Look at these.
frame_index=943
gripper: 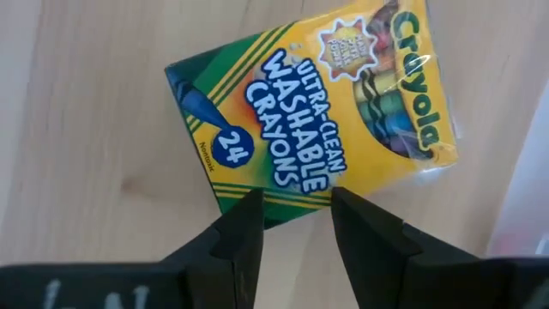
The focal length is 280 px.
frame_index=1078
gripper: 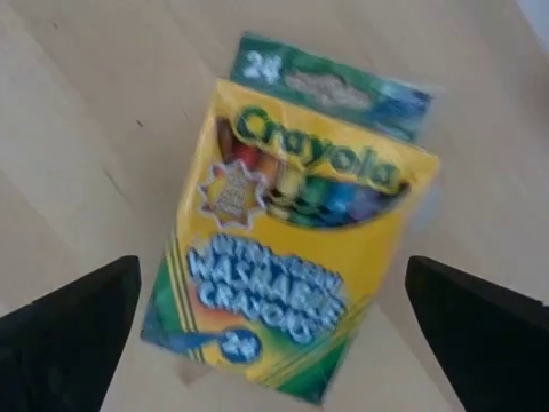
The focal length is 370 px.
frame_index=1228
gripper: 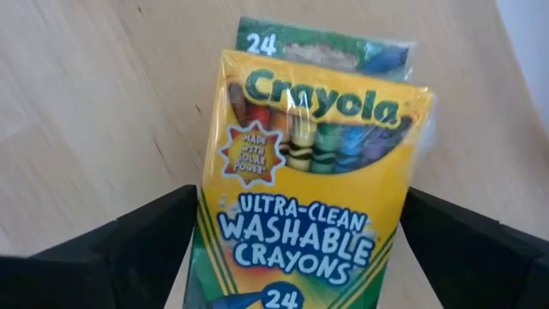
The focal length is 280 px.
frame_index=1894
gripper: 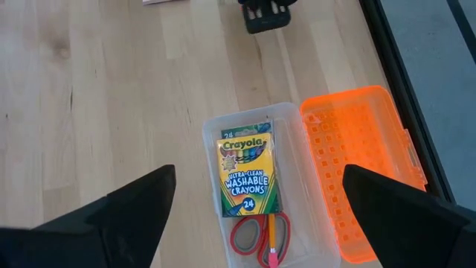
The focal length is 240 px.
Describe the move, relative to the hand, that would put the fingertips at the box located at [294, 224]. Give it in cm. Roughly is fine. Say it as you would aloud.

Right seven centimetres, then down seventeen centimetres, then forward sixteen centimetres

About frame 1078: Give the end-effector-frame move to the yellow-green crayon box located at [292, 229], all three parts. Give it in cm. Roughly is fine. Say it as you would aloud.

Right one centimetre, then up one centimetre, then forward one centimetre

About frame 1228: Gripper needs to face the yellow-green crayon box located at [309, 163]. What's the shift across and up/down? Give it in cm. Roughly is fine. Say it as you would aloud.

Right zero centimetres, then up two centimetres

